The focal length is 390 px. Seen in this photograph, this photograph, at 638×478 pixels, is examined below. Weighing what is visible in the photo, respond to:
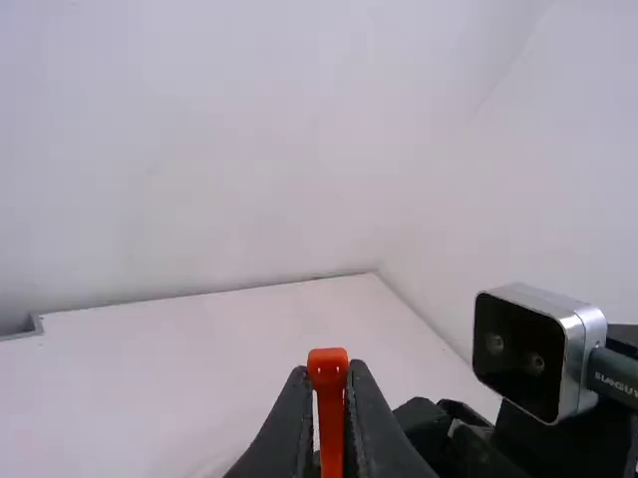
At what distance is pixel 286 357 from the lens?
0.623 metres

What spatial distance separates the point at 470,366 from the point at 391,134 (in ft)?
1.865

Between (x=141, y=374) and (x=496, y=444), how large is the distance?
1.418ft

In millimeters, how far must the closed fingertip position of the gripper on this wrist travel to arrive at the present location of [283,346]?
566

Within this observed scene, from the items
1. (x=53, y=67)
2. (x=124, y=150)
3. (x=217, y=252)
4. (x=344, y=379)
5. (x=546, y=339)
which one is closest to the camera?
(x=344, y=379)

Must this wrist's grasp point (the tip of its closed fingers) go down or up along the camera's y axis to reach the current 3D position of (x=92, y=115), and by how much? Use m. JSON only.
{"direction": "up", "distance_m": 0.164}

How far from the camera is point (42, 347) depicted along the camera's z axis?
1.417 ft

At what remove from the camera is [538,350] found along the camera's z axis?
0.459 feet

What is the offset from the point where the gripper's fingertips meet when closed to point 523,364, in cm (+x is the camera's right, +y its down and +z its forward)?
(7.4, 1.2, 5.2)

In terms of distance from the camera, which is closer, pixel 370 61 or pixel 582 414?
pixel 582 414

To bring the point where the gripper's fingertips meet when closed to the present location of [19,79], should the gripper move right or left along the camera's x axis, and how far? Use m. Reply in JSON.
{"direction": "left", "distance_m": 0.268}

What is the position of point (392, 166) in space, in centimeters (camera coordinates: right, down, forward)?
(13.6, -16.1, 82.2)

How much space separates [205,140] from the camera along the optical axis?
49.4cm

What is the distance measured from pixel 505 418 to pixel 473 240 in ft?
2.594

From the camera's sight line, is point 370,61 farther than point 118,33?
Yes

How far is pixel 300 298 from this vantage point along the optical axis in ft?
2.580

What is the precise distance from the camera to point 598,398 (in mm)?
136

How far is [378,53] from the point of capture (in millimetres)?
597

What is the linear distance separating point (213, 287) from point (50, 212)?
297 mm

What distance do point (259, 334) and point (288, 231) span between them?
0.195m

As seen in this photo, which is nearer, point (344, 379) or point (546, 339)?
point (344, 379)

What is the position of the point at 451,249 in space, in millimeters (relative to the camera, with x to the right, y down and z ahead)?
(299, 16, 943)

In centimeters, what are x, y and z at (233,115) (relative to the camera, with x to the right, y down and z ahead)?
(-12.1, -16.4, 49.8)

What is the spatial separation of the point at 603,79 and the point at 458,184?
337 mm

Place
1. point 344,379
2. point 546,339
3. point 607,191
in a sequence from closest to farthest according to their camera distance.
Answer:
point 344,379 → point 546,339 → point 607,191

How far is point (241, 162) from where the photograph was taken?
555 millimetres

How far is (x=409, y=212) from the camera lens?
3.291 ft
